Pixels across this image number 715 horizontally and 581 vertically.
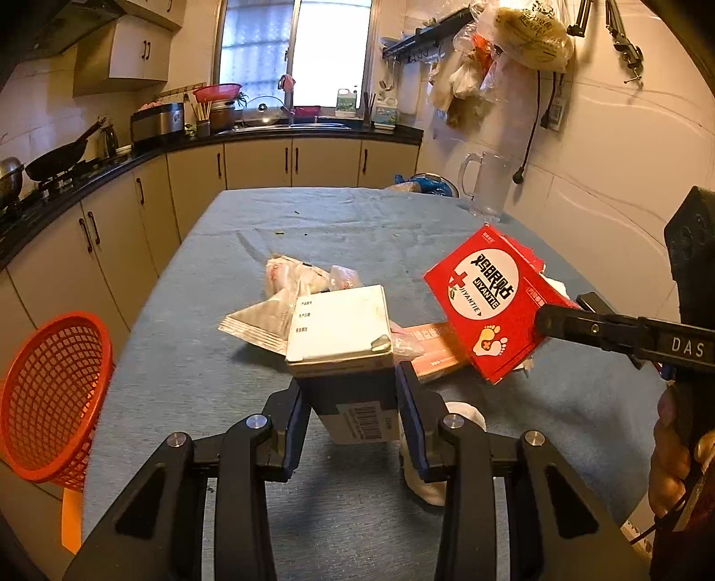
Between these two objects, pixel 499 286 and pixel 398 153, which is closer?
pixel 499 286

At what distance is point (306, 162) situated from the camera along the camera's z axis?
1.327 meters

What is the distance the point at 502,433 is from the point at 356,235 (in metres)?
0.318

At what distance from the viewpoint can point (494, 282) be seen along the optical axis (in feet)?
0.571

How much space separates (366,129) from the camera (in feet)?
5.039

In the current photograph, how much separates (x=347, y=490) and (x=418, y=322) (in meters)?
0.168

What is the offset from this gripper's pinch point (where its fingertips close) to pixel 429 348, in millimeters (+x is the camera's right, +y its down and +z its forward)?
(56, 4, 71)

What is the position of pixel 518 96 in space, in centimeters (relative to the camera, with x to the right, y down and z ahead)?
(48.1, -59.6, 53.9)

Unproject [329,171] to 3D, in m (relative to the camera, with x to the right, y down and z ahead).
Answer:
(-0.145, -0.685, 1.382)

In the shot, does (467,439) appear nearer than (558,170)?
Yes

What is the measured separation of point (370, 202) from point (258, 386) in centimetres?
43.3

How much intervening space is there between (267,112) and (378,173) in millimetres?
945

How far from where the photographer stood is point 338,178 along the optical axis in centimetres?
141.4

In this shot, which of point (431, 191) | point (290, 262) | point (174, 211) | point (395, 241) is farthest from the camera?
point (174, 211)

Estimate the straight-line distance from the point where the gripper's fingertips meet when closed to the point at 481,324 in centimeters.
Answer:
9.5

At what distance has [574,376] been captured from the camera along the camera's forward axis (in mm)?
215

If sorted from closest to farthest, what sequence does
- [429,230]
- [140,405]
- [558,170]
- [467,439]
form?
[467,439] < [140,405] < [429,230] < [558,170]

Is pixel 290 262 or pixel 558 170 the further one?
pixel 558 170

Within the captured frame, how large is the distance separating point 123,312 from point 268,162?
1030mm

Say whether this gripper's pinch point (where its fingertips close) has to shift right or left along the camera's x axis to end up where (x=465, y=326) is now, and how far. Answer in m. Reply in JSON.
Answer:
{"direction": "right", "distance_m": 0.076}

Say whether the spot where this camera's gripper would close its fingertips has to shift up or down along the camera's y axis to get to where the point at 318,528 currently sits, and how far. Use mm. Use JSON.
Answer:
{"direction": "down", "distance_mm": 94}

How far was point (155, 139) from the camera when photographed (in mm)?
1003

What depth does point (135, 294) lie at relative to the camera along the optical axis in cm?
93.5

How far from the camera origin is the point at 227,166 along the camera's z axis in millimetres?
1235

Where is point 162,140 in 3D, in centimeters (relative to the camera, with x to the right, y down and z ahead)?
(-104.3, -84.8, 102.3)

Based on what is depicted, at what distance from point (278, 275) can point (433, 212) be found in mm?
403

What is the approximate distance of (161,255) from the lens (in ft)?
3.942
